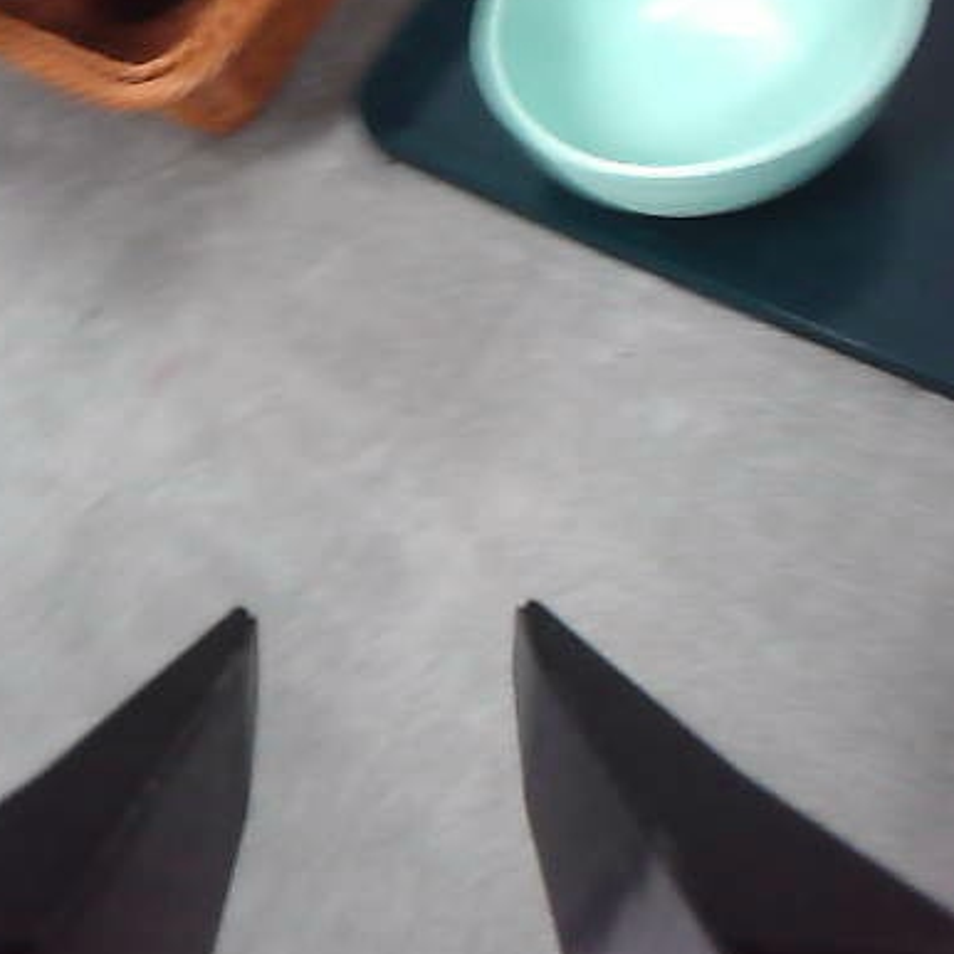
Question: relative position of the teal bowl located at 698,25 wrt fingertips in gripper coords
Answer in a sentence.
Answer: Relative to the gripper's fingertips, the teal bowl located at 698,25 is positioned 106 mm right, 46 mm up and 287 mm forward.

